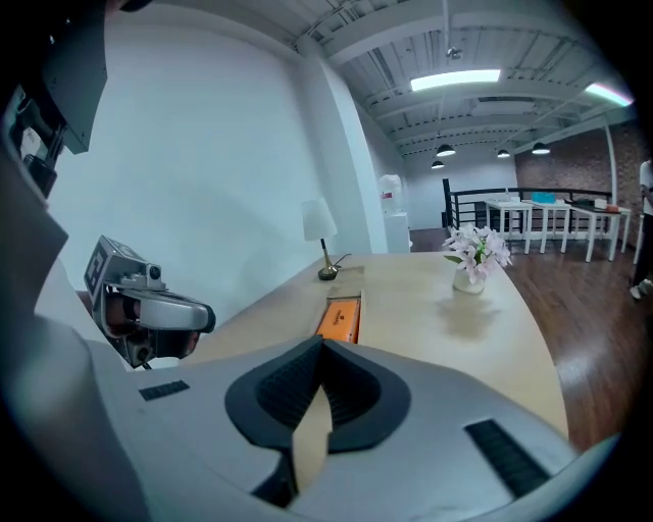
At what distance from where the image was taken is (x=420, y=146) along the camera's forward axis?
153.42 inches

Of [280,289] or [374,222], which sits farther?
[374,222]

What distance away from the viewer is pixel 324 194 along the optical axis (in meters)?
1.17

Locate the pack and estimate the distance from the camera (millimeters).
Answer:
(338, 320), 344 millimeters

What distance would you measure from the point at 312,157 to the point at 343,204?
0.45 metres

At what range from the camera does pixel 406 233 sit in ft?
5.48

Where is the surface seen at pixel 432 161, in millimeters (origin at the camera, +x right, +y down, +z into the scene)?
(3534, -3237, 3992)

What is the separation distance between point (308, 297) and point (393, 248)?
1477 mm

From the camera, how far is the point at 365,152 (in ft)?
4.26

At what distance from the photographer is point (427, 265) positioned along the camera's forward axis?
0.61m

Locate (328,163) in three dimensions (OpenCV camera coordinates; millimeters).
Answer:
(22, -790, 1152)

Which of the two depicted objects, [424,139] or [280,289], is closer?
[280,289]

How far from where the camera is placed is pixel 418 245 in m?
3.10

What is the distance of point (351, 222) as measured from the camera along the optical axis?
126.4 centimetres

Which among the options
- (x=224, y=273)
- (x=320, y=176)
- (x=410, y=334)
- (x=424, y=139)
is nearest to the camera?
(x=410, y=334)

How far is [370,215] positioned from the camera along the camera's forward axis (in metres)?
1.27

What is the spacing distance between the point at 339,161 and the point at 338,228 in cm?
56.3

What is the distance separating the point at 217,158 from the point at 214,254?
443 mm
